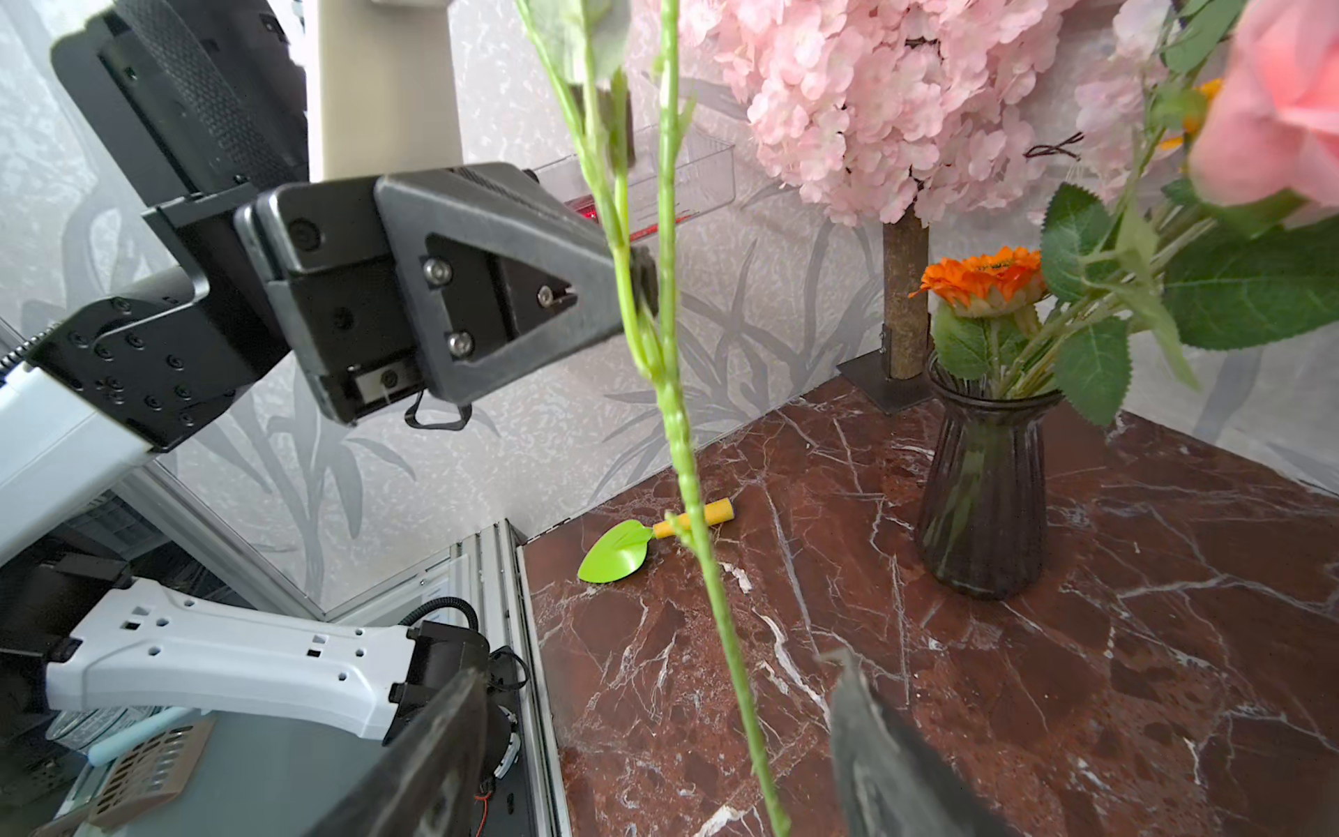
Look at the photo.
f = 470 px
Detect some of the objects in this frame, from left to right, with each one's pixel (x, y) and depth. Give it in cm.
1. beige plastic basket: [155, 771], 54.7 cm
2. green toy shovel: [619, 552], 58.3 cm
3. pink blossom tree: [879, 108], 43.3 cm
4. dark glass vase: [980, 531], 39.1 cm
5. orange flower: [1005, 282], 29.9 cm

